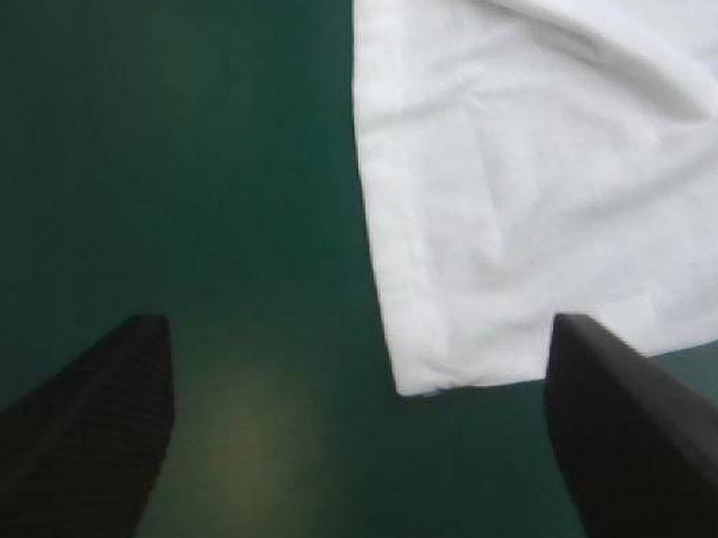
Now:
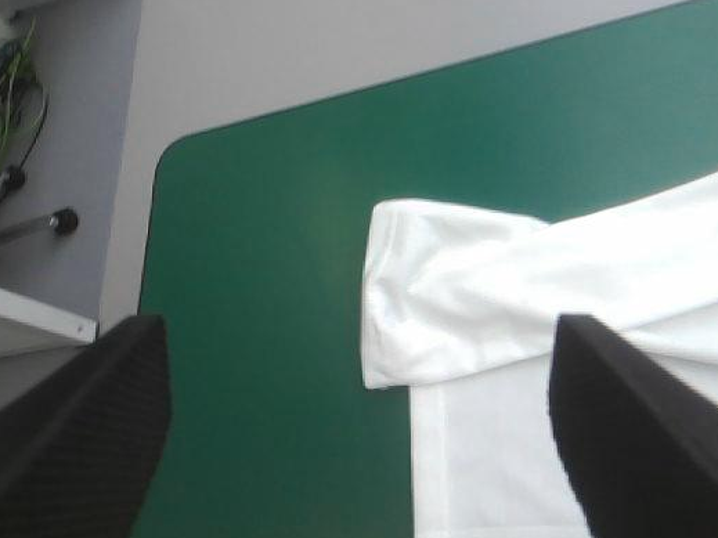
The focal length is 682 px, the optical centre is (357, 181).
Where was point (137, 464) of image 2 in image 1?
on the gripper
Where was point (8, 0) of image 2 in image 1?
out of view
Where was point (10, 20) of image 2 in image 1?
out of view
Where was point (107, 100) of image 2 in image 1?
out of view
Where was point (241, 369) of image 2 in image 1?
out of view
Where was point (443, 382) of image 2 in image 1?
out of view
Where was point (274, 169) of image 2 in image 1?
out of view
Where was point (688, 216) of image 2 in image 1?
out of view
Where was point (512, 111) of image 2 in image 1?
out of view
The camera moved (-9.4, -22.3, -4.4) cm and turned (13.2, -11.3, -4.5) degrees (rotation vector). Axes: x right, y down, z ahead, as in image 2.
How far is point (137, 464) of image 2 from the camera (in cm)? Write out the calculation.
Same point in image 1: it moves with the camera, so can't triangulate
Depth by eye: about 10.6 cm
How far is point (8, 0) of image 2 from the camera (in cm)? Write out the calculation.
Same point in image 1: out of view, so can't triangulate
Depth by eye: about 217.9 cm
